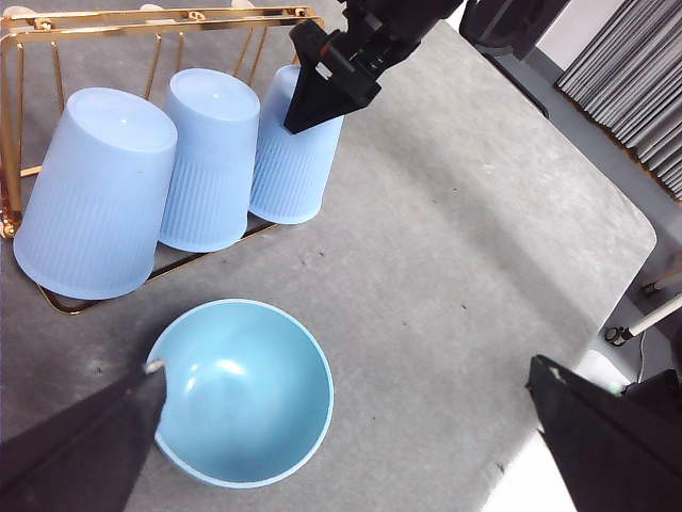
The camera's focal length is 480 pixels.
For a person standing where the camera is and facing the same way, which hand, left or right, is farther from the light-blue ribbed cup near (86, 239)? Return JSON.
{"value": "right"}
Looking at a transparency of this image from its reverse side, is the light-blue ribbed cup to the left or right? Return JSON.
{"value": "right"}
